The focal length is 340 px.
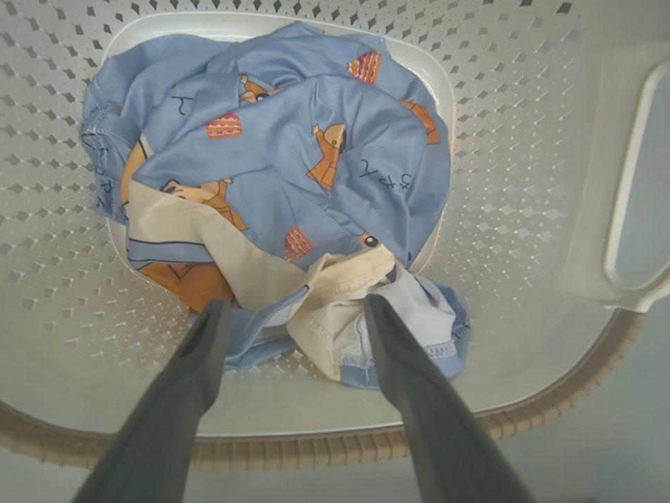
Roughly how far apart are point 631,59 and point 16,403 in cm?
27.3

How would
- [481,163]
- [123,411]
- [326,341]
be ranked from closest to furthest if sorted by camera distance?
[123,411]
[326,341]
[481,163]

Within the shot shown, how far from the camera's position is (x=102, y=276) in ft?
0.596

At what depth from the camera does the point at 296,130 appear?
20.3 cm

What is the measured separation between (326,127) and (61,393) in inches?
7.45

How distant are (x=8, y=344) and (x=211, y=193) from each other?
11.1cm

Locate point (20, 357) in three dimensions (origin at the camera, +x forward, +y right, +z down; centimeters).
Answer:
(11.1, -11.8, 4.0)

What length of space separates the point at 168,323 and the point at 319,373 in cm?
9.2

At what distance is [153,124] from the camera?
0.178 m

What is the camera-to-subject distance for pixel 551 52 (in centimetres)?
18.4

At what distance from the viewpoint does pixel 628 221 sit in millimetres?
161

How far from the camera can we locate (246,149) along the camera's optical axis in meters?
0.192

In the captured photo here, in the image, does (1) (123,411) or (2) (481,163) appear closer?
(1) (123,411)

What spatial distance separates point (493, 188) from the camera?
22.6 centimetres

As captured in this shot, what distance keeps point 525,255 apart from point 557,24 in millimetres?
113

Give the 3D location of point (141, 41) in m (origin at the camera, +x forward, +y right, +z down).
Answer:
(0.185, -0.110, -0.120)

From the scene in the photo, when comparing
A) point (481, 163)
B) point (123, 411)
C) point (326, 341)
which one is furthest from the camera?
point (481, 163)

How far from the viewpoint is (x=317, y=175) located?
0.696 feet

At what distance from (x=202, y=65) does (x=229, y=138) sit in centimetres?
4.7

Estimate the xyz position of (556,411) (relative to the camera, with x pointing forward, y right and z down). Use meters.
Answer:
(0.150, 0.092, 0.067)

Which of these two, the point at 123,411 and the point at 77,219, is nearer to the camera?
the point at 123,411

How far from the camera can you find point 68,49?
157mm
